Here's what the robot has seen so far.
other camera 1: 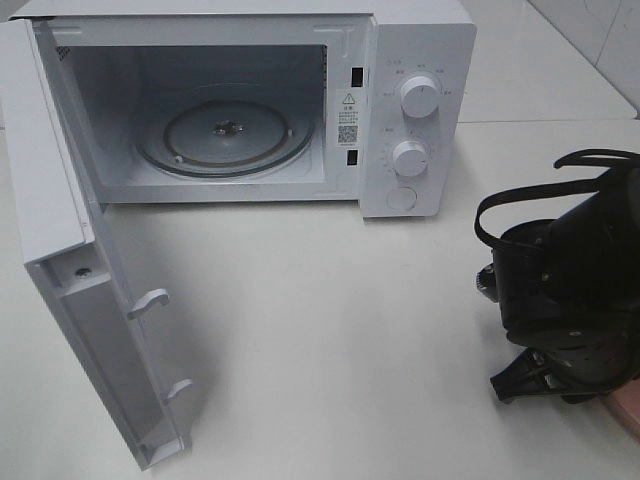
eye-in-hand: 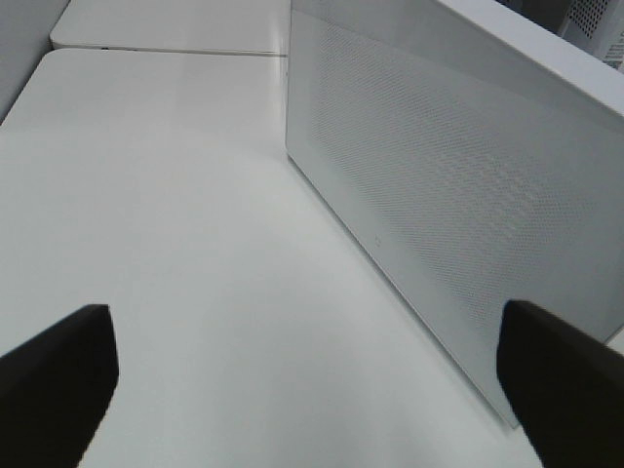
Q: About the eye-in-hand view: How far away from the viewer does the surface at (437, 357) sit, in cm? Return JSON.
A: {"value_cm": 38.4}
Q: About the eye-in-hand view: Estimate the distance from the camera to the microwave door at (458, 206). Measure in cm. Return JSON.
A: {"value_cm": 30.0}
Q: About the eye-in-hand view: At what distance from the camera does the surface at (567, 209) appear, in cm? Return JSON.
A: {"value_cm": 22.9}
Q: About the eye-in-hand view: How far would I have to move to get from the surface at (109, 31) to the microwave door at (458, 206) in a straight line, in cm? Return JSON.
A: {"value_cm": 61.8}
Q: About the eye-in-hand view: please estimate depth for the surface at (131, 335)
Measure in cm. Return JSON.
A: {"value_cm": 38.5}
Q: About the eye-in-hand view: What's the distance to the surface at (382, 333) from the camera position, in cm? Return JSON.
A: {"value_cm": 39.5}
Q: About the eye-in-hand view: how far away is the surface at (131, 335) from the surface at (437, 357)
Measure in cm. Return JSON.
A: {"value_cm": 24.4}
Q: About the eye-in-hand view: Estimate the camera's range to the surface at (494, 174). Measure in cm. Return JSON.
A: {"value_cm": 26.3}
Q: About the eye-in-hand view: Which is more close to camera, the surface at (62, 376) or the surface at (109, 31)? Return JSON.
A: {"value": "surface at (62, 376)"}
